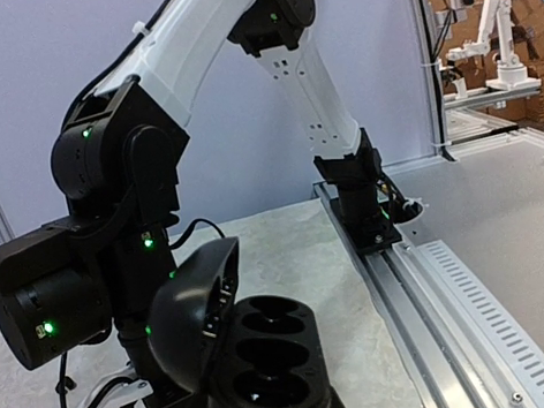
larger camera distance the surface at (166,243) or the black charging case @ (269,382): the surface at (166,243)
larger camera distance the surface at (65,256) or the surface at (324,340): the surface at (324,340)
larger camera distance the surface at (20,13) or the surface at (529,258): the surface at (20,13)
larger camera distance the surface at (252,24) or the surface at (60,234): the surface at (252,24)
the surface at (324,340) / the surface at (65,256) distance: 29.4cm
Distance (the surface at (20,13), the black charging case @ (269,382)): 88.4cm
line length the surface at (529,258) to the surface at (60,234): 49.4cm
